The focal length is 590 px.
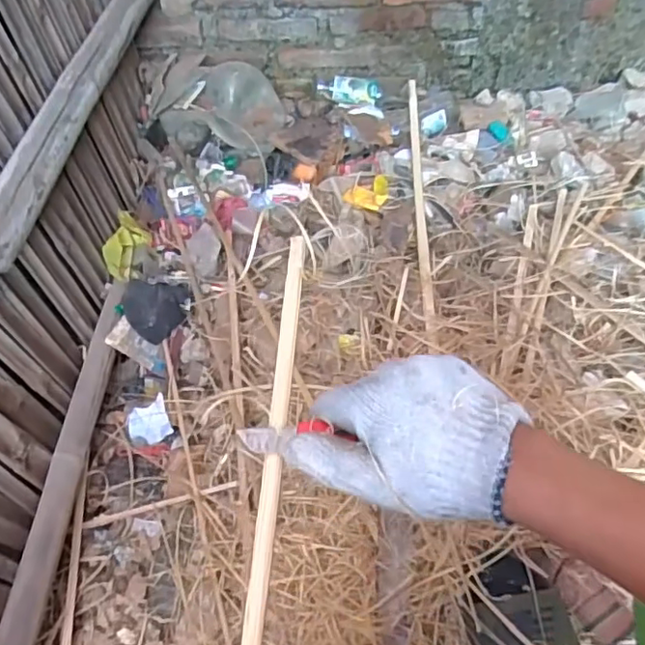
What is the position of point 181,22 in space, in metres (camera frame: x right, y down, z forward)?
(-0.305, -0.646, 1.265)

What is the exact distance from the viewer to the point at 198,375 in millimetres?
990

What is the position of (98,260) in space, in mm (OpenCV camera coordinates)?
(-387, -107, 1014)

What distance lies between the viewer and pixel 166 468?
878mm

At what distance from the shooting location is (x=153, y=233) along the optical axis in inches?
42.65

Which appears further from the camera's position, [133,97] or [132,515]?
[133,97]

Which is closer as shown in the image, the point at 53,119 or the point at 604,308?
the point at 53,119

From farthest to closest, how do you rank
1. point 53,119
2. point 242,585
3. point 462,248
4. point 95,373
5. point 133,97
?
point 133,97
point 462,248
point 95,373
point 53,119
point 242,585

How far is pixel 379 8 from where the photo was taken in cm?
120.3

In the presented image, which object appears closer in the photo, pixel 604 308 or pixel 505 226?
pixel 604 308

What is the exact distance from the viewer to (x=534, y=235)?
3.436 ft

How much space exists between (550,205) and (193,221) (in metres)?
0.668

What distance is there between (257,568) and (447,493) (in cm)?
11.7

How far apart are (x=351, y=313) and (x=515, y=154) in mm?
530

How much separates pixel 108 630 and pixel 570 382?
0.725m

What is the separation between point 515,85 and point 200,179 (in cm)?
72.5

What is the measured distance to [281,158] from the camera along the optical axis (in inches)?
45.87

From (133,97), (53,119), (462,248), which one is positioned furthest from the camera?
(133,97)

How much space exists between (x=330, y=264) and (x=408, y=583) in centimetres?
54.0

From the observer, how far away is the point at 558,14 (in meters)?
1.198

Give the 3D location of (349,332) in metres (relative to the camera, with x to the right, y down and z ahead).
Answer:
(0.044, 0.017, 0.966)

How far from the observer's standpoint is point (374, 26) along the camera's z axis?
123.0 cm

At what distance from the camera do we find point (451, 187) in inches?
45.44
